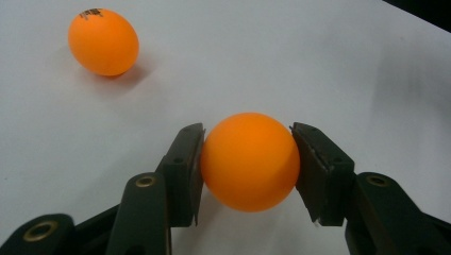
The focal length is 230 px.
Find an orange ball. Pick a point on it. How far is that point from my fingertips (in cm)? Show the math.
Where the fingertips would meet: pixel (245, 142), depth ≈ 11.4 cm
Orange ball: pixel (249, 156), depth ≈ 7.0 cm
Ahead = object depth - fingertip depth = 7.0 - 11.4 = -4.4 cm
Right of the fingertips ≈ -0.2 cm
Down from the fingertips ≈ 0.1 cm
Straight-line distance = √(ahead² + right² + down²) = √((-4.4)² + (-0.2)² + 0.1²) = 4.4 cm
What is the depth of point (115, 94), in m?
0.152
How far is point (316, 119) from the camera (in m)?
0.178
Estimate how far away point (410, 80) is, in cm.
23.7
